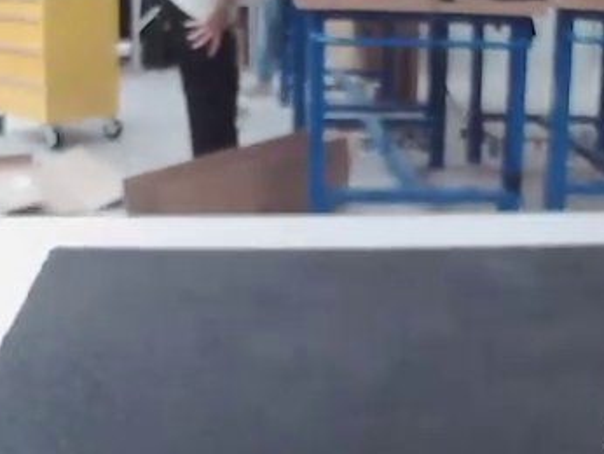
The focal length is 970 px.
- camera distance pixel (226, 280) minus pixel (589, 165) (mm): -2935
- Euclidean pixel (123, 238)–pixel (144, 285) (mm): 153
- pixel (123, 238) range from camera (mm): 1038
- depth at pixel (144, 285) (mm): 899
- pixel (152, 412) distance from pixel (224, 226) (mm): 457
